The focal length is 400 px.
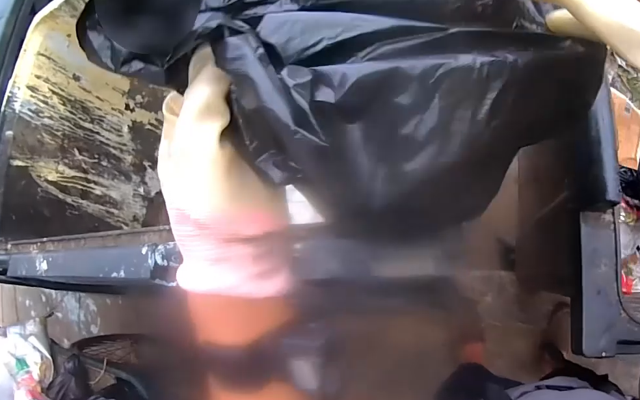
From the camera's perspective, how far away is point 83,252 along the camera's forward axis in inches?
21.71

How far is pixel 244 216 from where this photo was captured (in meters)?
0.212

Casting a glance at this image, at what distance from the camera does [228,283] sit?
206 mm

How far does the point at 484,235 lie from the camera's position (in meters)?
1.270

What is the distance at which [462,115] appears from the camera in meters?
0.197

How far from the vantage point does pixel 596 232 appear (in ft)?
1.205

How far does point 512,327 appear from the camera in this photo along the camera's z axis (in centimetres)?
114.4

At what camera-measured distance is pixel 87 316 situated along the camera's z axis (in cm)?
195.4

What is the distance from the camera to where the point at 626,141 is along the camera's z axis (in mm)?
848
